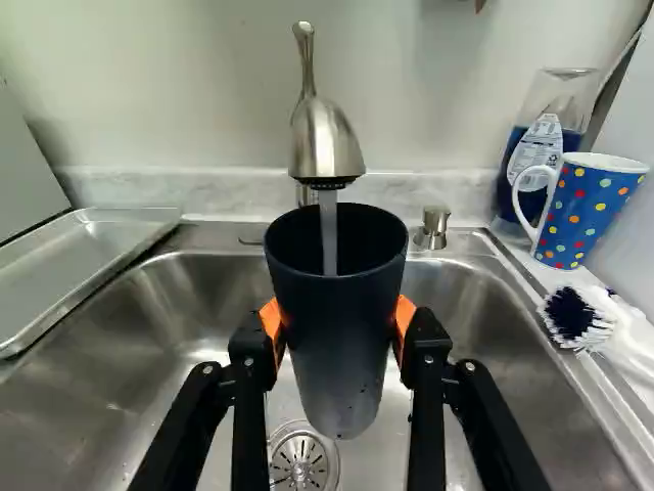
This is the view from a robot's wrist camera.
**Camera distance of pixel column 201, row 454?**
10.3 cm

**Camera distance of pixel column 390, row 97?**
39.1 cm

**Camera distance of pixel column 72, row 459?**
26.3 cm

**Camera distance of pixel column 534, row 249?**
36.1 cm

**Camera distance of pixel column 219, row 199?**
47.7 cm

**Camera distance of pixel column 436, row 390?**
10.8 cm

